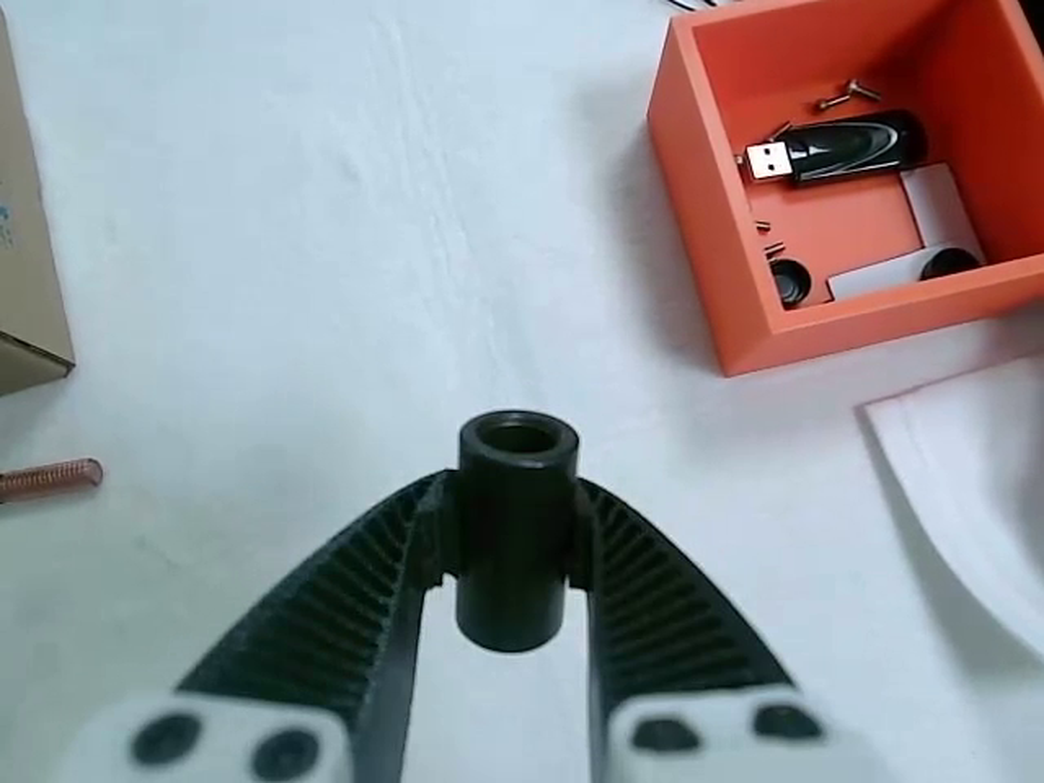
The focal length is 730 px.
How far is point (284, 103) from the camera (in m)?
0.268
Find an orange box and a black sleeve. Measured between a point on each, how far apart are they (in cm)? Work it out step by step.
Orange box: pixel (718, 212), depth ≈ 21.3 cm
Black sleeve: pixel (517, 563), depth ≈ 13.2 cm
Offset in the image plane ≈ 10.0 cm
Depth offset = 21.3 − 13.2 = 8.1 cm
Distance = √(offset in the image plane² + depth offset²) = √(10.0² + 8.1²) = 12.9 cm
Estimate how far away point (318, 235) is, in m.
0.256
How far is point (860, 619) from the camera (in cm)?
22.4
